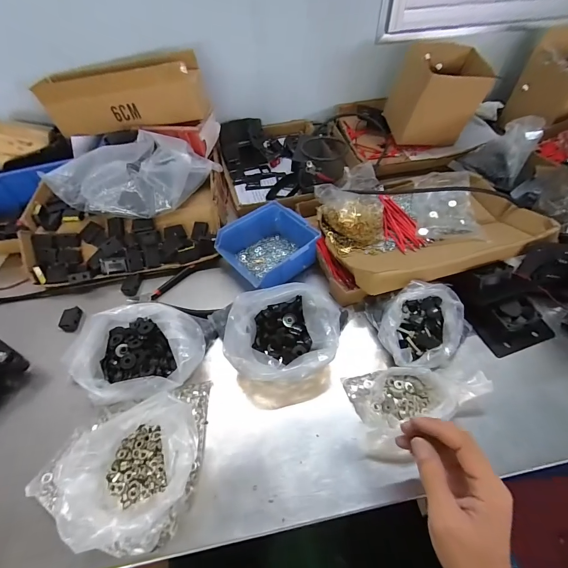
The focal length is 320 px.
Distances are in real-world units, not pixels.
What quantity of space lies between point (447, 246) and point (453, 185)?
0.141 metres

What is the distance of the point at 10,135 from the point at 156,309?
0.522 metres

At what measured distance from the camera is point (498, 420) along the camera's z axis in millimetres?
392

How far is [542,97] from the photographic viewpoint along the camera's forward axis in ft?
2.399

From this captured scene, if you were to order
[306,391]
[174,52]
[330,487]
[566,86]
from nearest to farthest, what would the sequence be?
[330,487] < [306,391] < [174,52] < [566,86]

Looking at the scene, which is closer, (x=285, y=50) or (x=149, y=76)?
(x=149, y=76)

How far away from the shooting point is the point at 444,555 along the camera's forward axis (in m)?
0.251

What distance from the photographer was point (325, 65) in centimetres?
79.5

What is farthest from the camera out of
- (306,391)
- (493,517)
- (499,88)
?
(499,88)

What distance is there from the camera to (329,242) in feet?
1.772

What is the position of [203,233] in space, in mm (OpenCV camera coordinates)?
(-139, -86, 547)

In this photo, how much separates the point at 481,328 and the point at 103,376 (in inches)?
19.84

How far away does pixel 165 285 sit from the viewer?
518 mm

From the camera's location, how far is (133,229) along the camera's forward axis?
543 mm

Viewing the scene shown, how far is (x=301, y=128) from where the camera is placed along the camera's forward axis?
2.672 feet

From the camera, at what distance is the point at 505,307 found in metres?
0.468

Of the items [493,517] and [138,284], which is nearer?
[493,517]

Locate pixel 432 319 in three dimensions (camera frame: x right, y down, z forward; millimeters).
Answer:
(201, 48, 431)

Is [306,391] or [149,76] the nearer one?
[306,391]

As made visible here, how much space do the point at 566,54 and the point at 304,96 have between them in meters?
0.614

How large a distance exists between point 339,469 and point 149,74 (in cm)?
68.4

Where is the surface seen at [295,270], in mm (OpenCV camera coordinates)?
(18, -23, 517)
